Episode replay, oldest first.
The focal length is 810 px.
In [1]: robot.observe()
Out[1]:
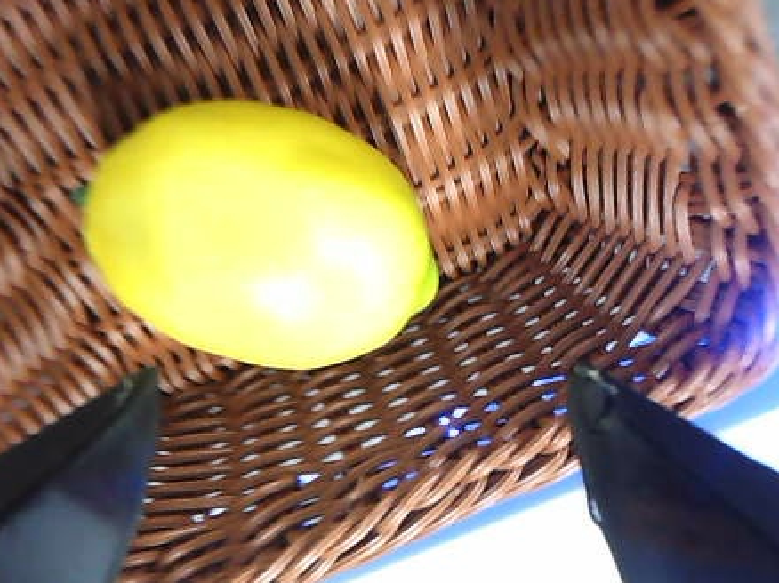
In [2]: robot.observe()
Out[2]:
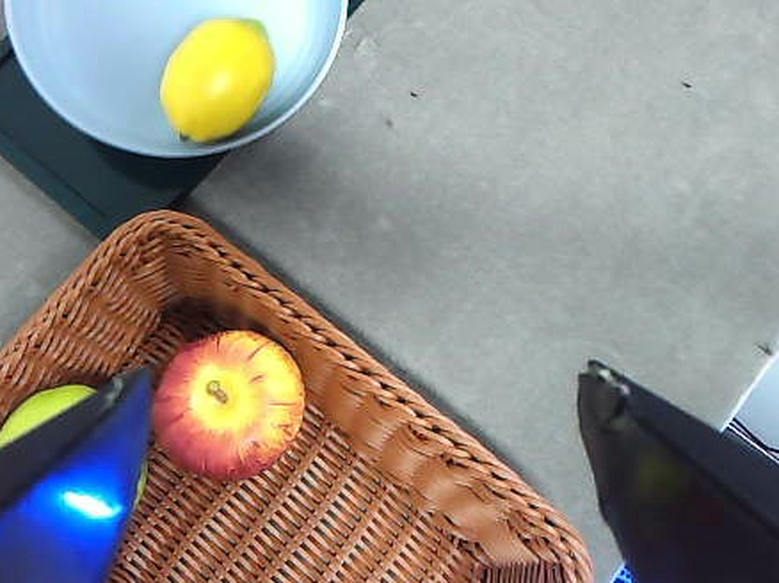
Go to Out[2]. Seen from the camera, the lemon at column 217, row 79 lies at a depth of 45.4 cm.
